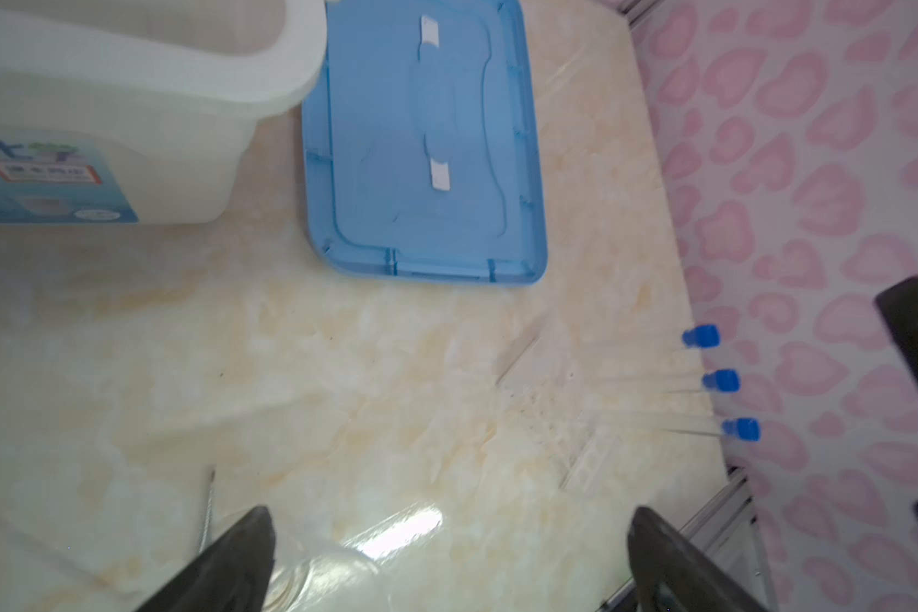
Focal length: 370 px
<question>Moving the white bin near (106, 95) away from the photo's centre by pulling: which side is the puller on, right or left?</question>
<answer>left</answer>
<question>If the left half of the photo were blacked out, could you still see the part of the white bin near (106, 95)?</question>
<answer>no</answer>
